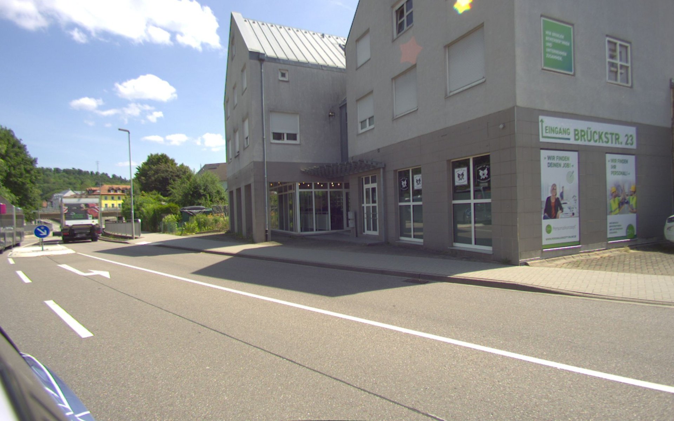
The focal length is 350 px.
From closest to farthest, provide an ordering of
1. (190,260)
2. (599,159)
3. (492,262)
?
(492,262) → (599,159) → (190,260)

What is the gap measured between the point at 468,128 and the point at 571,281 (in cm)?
466

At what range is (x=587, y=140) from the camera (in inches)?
366

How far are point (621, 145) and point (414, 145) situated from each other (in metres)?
5.73

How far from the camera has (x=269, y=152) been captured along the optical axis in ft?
53.9

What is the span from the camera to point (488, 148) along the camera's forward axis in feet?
29.2

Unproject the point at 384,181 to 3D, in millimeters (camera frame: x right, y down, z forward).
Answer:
(2015, -1022, 13391)

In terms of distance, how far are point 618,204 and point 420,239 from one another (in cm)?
557

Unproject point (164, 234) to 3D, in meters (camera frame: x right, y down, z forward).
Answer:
(-14.58, 2.09, 30.49)

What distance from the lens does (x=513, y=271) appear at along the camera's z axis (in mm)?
7583

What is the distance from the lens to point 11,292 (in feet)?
24.3

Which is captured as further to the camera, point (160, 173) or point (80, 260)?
point (160, 173)

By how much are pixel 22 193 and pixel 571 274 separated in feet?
246

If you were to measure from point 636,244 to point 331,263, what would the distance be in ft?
29.1

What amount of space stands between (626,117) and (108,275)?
1538 cm

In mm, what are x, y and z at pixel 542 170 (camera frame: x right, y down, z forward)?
(5178, -927, 8586)

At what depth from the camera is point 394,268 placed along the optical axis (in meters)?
8.65

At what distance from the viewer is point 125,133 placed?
25.5 meters

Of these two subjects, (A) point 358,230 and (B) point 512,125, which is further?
(A) point 358,230

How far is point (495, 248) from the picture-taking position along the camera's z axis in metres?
8.90

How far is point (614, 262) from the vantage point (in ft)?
26.9

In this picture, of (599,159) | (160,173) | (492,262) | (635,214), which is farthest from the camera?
(160,173)

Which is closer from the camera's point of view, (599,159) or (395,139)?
(599,159)
